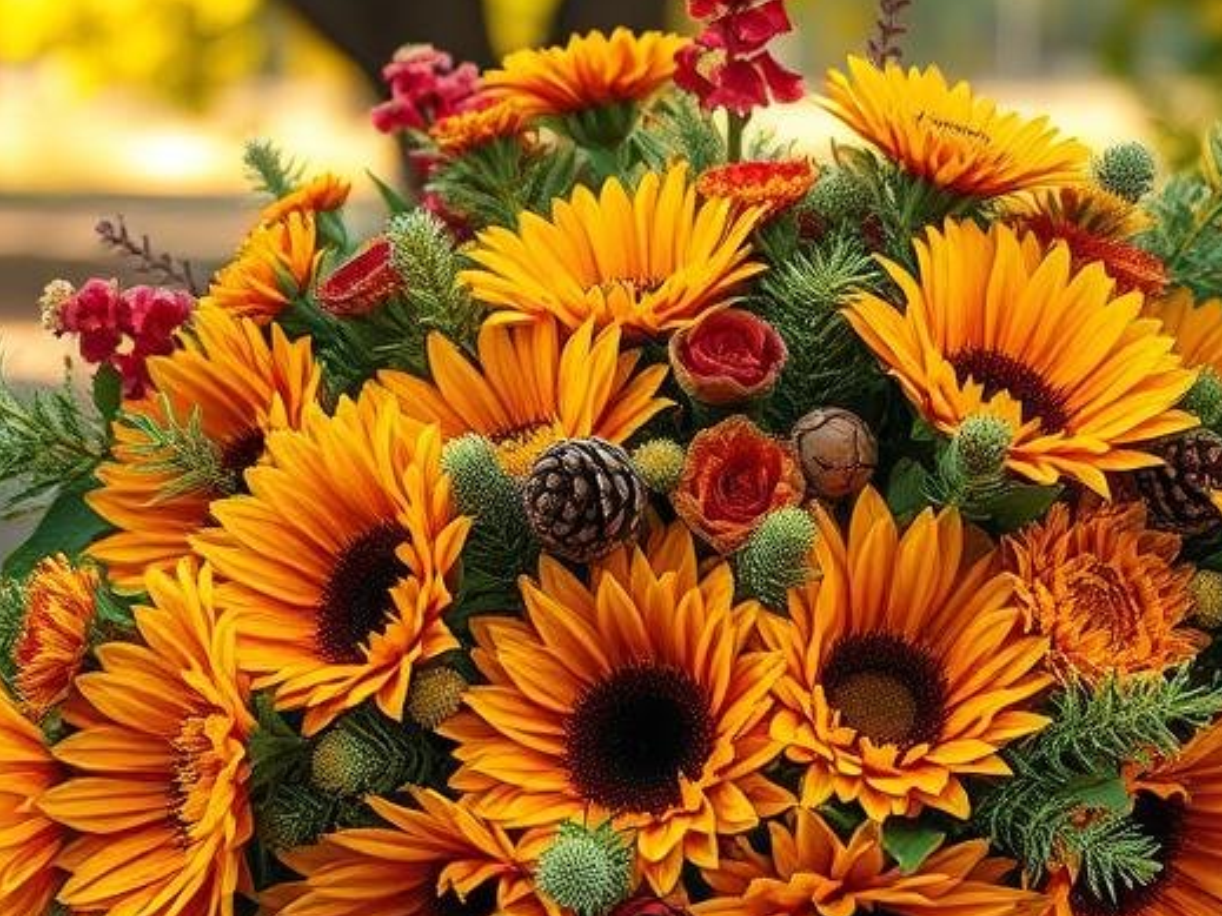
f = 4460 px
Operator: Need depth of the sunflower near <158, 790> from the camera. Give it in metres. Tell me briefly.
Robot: Looks like 1.24 m.
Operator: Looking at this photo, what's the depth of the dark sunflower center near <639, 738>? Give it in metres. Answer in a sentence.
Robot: I'd say 1.21 m.
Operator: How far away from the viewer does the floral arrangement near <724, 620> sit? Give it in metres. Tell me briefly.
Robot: Looks like 1.19 m.
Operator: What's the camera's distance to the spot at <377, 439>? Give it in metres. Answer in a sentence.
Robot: I'd estimate 1.22 m.
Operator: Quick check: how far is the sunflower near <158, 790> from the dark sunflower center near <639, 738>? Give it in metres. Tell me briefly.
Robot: Looks like 0.14 m.
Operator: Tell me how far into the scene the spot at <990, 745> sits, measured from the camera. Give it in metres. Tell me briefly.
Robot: Looks like 1.19 m.
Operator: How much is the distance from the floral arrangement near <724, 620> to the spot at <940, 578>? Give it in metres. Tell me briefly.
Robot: Roughly 0.06 m.
